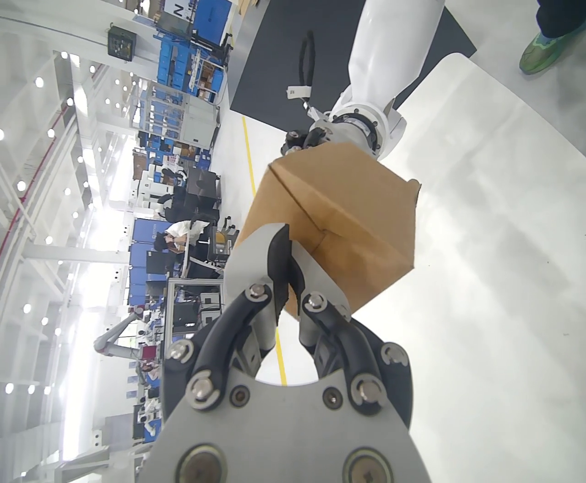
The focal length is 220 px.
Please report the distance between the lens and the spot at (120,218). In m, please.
About 5.995 m.
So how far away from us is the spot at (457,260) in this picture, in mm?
366 mm from the camera.
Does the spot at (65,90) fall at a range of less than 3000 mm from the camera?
no
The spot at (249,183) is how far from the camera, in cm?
It's about 322.5 cm away.
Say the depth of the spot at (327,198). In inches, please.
Roughly 4.5 in.
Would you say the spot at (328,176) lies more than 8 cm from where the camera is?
yes
